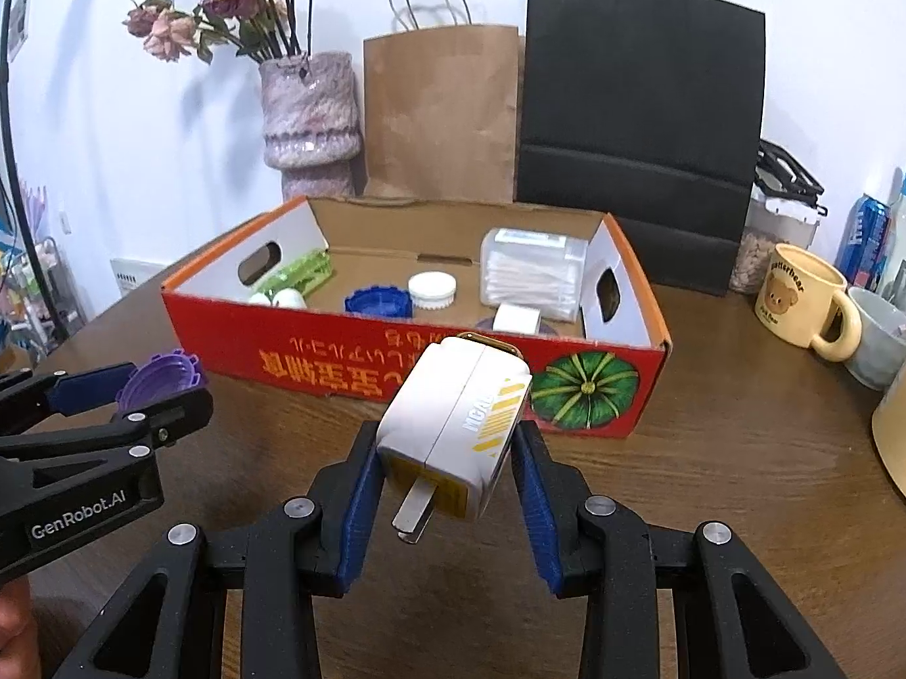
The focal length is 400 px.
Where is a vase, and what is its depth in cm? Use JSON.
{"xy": [311, 117], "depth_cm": 41.4}
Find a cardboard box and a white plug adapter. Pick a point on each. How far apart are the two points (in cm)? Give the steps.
Cardboard box: pixel (595, 372), depth ≈ 19.4 cm
White plug adapter: pixel (442, 440), depth ≈ 9.9 cm
Gap across the image ≈ 7.6 cm
Depth gap = 19.4 - 9.9 = 9.5 cm
Distance = √(gap across the image² + depth gap²) = √(7.6² + 9.5²) = 12.2 cm
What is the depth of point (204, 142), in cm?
60.0
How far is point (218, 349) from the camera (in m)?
0.247
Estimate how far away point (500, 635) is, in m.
0.129
